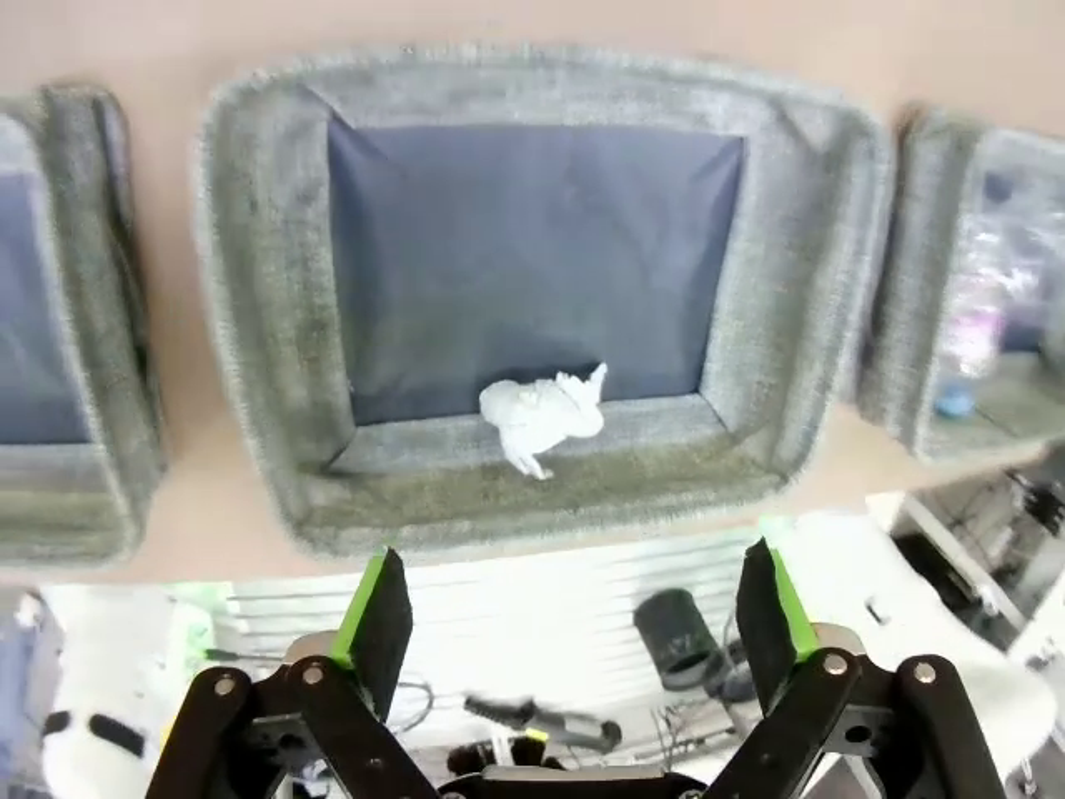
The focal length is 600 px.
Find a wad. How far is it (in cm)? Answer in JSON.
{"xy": [543, 416], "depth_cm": 30.7}
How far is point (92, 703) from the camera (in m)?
0.368
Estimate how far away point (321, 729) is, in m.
0.082
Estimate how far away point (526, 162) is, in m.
0.267
